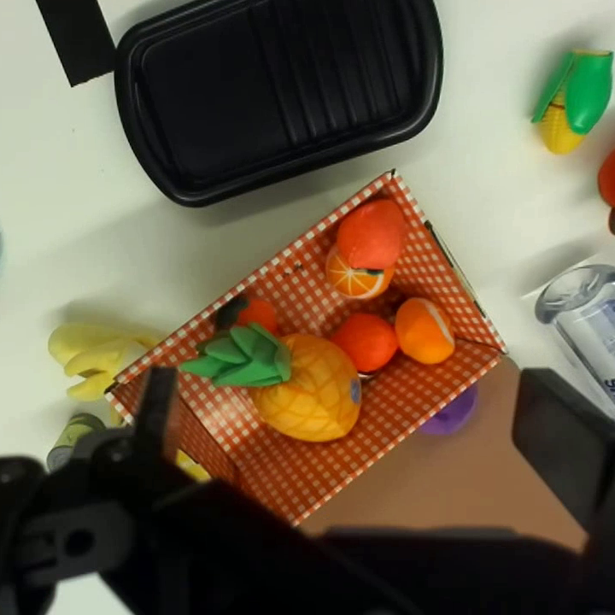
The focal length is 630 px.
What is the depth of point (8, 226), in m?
0.60
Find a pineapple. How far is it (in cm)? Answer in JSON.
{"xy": [298, 372], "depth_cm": 47.7}
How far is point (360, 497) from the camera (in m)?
0.60
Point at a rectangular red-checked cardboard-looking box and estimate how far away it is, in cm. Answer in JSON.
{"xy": [290, 472], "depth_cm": 53.4}
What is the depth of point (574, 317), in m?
0.51
